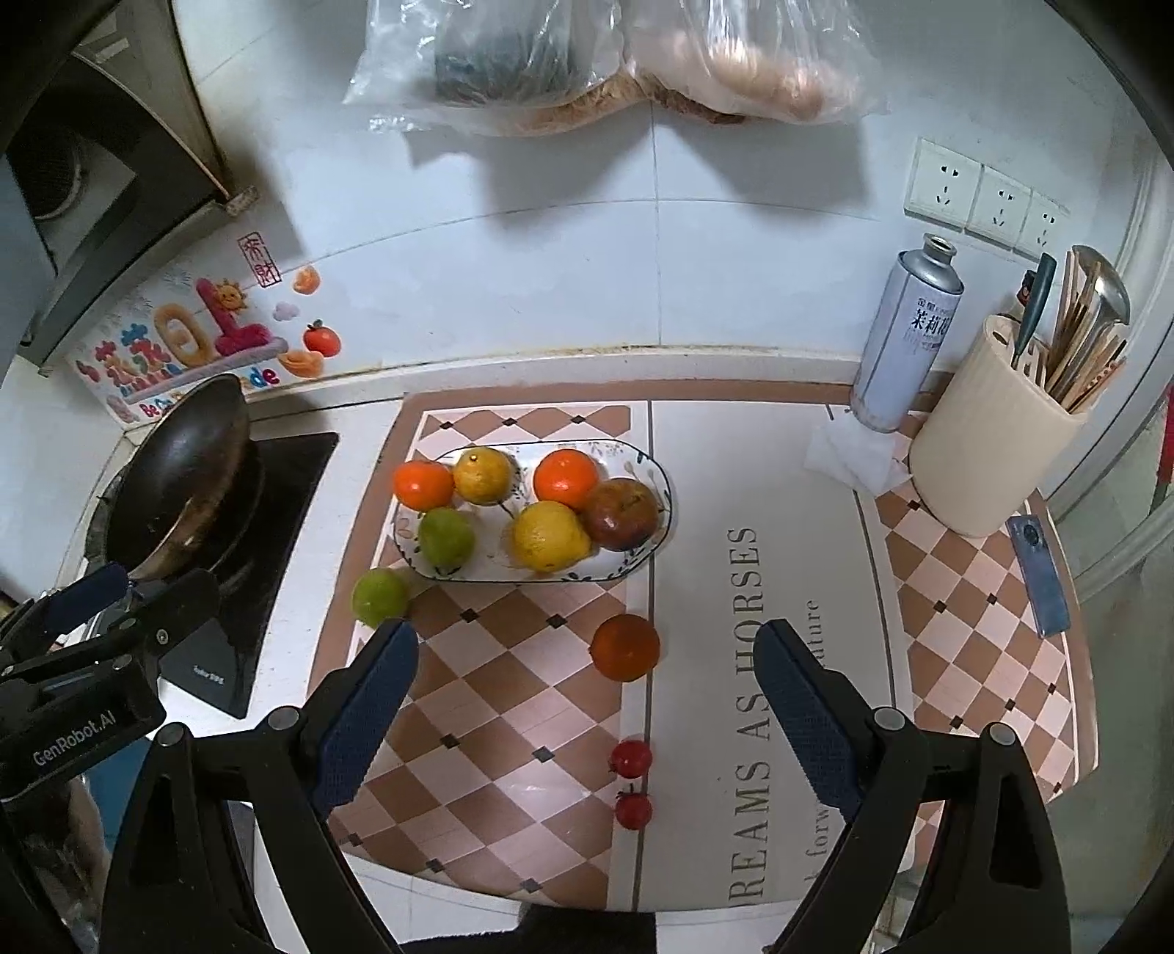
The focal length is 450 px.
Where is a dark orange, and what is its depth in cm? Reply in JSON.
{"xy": [625, 647], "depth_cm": 32.7}
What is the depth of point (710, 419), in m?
0.508
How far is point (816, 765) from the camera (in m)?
0.070
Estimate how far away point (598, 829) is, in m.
0.290
